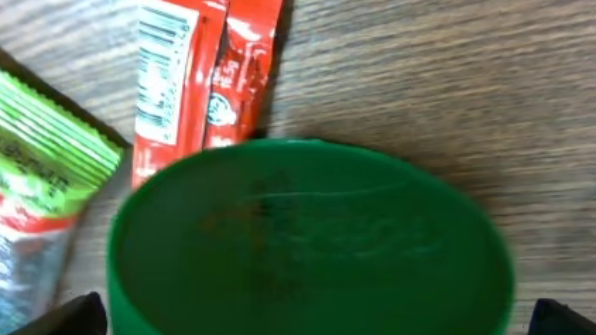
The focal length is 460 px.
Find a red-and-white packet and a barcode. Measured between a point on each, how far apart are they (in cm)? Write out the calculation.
Red-and-white packet: pixel (209, 12), depth ≈ 10.1 cm
Barcode: pixel (168, 20), depth ≈ 10.4 cm
Offset in the image plane ≈ 1.0 cm
Depth offset = 10.4 − 10.1 = 0.3 cm
Straight-line distance = √(offset in the image plane² + depth offset²) = √(1.0² + 0.3²) = 1.0 cm
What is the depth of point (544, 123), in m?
0.09
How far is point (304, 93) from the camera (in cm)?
10.7
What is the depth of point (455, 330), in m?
0.07
